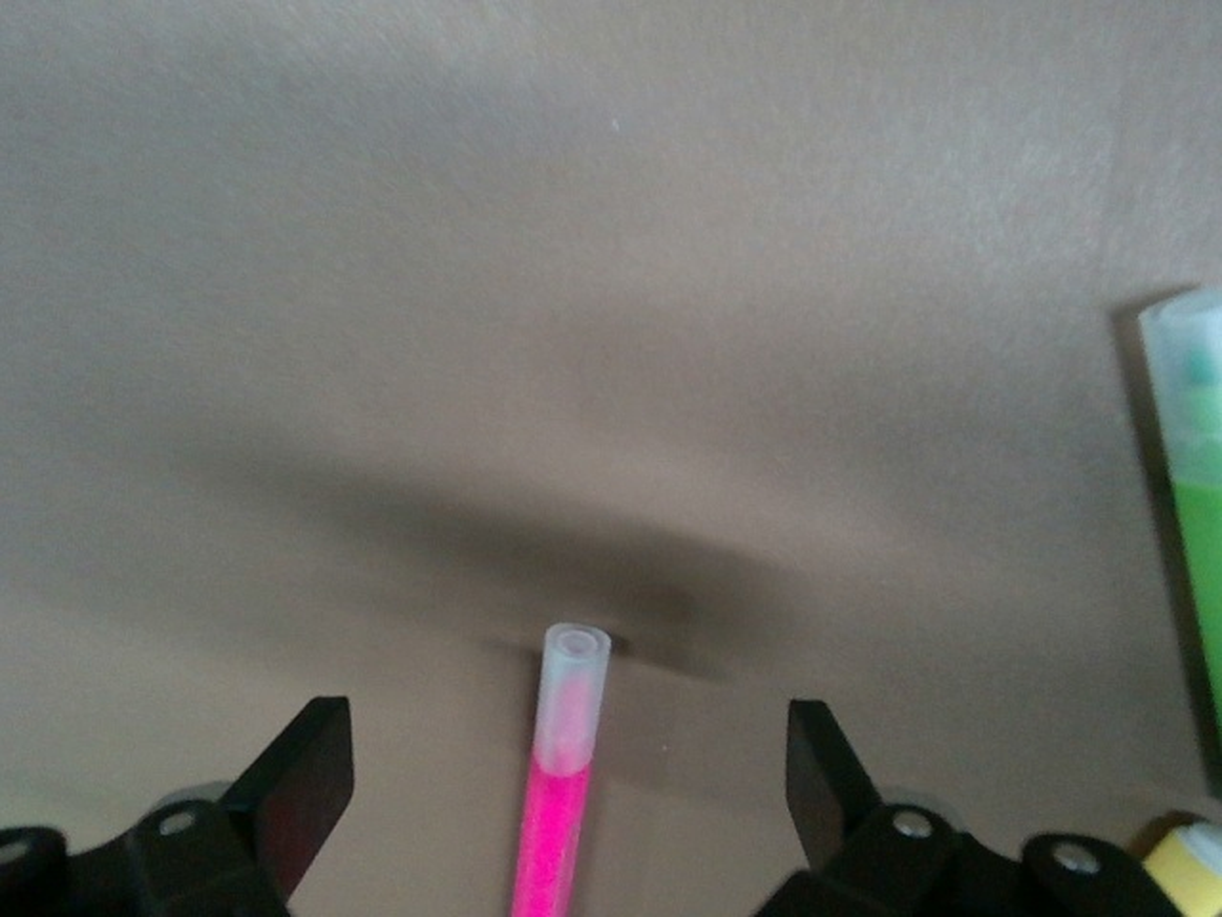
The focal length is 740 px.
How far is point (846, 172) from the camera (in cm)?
13.6
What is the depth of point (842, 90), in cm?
13.1
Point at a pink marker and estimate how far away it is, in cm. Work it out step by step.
Location: (575, 648)
Opposite edges: (530, 768), (589, 776)
Size in the image = sqrt((589 - 530)^2 + (776 - 768)^2) = 60 px
True size: about 1.5 cm
Depth = focal length * true size / size in the image = 740 * 1.5 / 60 = 18.5 cm
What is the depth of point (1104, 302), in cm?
13.8
